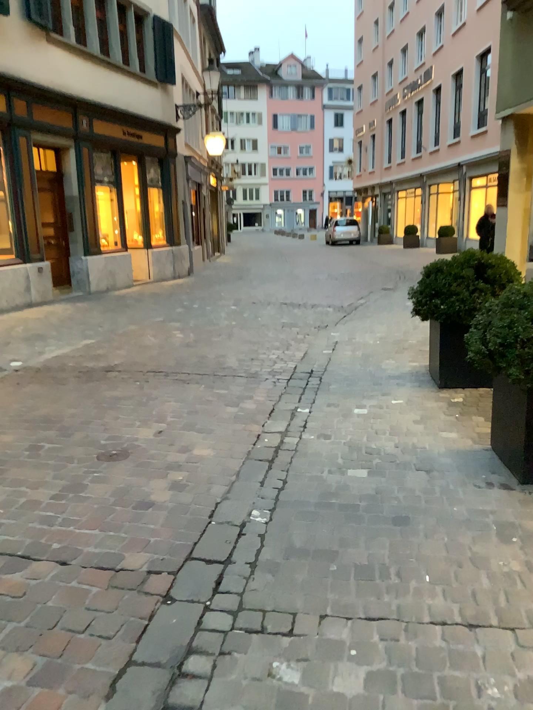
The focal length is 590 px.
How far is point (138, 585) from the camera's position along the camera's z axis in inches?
82.9

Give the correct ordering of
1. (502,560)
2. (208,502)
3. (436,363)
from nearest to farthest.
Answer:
(502,560) → (208,502) → (436,363)

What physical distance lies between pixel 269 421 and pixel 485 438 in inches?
51.5

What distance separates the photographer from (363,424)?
3691 millimetres

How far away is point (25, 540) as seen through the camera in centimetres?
236

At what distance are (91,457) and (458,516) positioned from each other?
6.20 feet

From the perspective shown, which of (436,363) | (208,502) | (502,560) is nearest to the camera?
(502,560)

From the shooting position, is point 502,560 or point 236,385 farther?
point 236,385

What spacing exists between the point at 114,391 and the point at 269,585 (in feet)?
8.57

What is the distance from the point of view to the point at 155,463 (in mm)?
3129

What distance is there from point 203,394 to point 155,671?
2.69 metres

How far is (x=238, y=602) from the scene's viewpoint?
2018mm

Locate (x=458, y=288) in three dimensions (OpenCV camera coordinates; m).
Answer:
(1.36, -0.42, 4.16)

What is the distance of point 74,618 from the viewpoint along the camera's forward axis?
1.93m

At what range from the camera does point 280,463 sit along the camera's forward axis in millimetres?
3170

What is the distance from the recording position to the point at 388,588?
2049mm

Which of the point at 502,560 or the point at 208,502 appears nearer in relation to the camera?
the point at 502,560

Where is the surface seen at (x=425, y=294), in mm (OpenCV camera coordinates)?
(1221, -408, 4508)

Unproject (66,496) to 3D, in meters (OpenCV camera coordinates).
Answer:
(-0.93, 0.70, 2.74)

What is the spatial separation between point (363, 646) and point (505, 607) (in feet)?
1.65

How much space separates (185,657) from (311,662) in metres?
0.37

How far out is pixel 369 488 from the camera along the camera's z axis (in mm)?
2836
